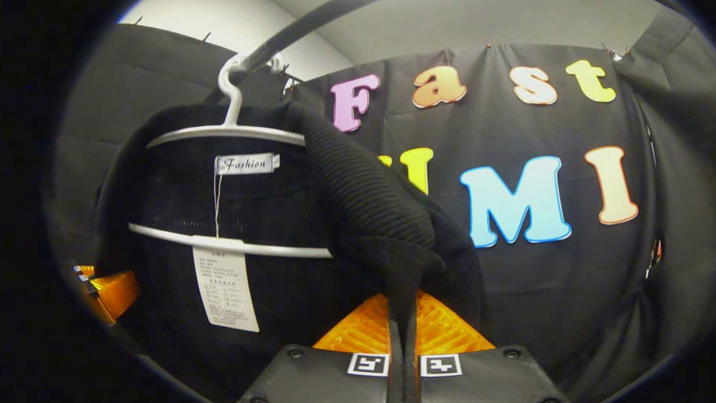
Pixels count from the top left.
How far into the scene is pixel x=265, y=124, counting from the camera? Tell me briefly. It's 6.6 inches away.
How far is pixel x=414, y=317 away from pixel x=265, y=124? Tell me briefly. It's about 7.0 inches.
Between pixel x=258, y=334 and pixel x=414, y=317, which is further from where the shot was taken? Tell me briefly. Pixel x=258, y=334 is further away.
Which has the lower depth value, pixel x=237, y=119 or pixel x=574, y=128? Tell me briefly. The closer one is pixel x=237, y=119.
